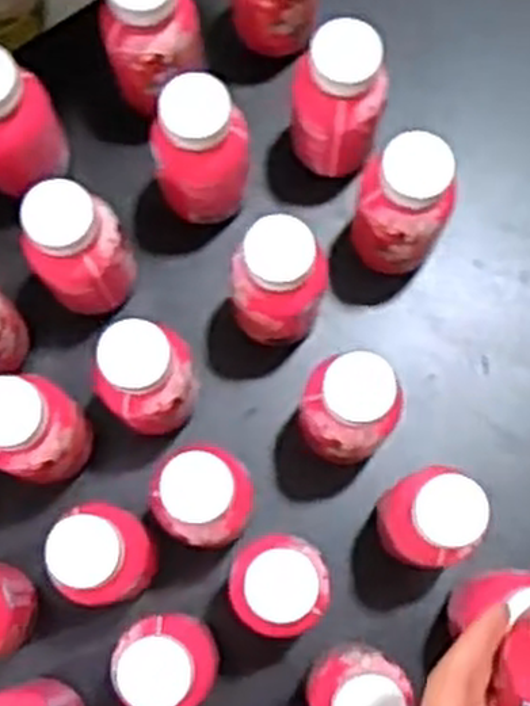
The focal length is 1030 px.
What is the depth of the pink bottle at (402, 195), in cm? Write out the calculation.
Edge pixels: (421, 130), (389, 276)
True size ~ 9.3 cm
Size in pixels = sqrt((421 - 389)**2 + (276 - 130)**2) = 149 px
Depth = focal length * true size / size in pixels = 1030 * 9.3 / 149 = 64.3 cm
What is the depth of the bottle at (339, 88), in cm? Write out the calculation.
Edge pixels: (346, 16), (332, 179)
True size ~ 10.1 cm
Size in pixels = sqrt((346 - 332)**2 + (179 - 16)**2) = 164 px
Depth = focal length * true size / size in pixels = 1030 * 10.1 / 164 = 63.4 cm
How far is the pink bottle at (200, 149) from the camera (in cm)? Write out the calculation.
Edge pixels: (200, 72), (200, 225)
True size ~ 9.4 cm
Size in pixels = 225 - 72 = 153 px
Depth = focal length * true size / size in pixels = 1030 * 9.4 / 153 = 63.3 cm
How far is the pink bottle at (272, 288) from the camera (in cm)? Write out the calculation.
Edge pixels: (278, 213), (278, 346)
True size ~ 8.2 cm
Size in pixels = 346 - 213 = 133 px
Depth = focal length * true size / size in pixels = 1030 * 8.2 / 133 = 63.5 cm
